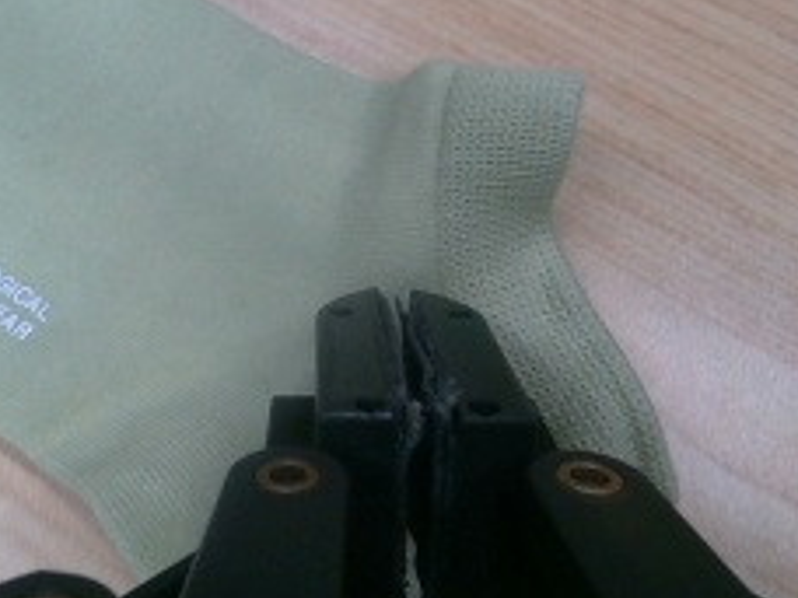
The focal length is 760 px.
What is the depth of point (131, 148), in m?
0.125
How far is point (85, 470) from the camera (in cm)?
11.1
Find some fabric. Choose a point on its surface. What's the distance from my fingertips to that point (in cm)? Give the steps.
Where the fingertips would meet: pixel (377, 369), depth ≈ 11.2 cm
Fabric: pixel (43, 176), depth ≈ 12.3 cm
Ahead = object depth - fingertip depth = 12.3 - 11.2 = 1.1 cm
Right of the fingertips ≈ -5.3 cm
Down from the fingertips ≈ -3.0 cm
Total distance = √(ahead² + right² + down²) = √(1.1² + (-5.3)² + (-3.0)²) = 6.2 cm
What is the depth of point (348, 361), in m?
0.084
